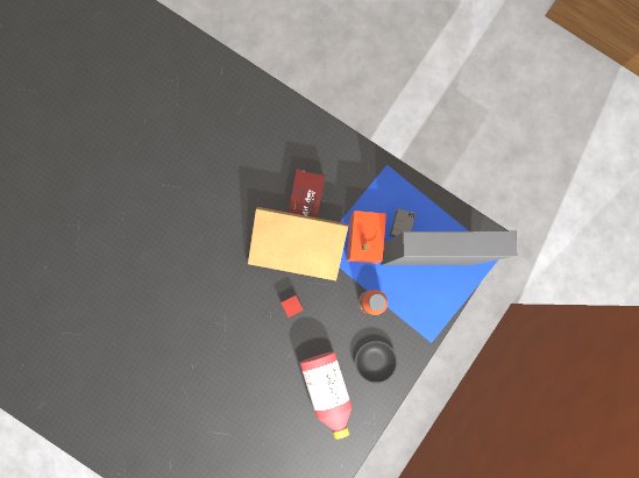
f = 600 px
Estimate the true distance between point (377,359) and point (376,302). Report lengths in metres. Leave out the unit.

0.144

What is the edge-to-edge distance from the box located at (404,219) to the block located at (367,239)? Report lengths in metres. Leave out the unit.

0.020

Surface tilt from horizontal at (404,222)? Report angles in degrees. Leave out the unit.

0

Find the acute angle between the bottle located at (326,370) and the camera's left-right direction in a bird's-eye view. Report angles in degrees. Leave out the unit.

72

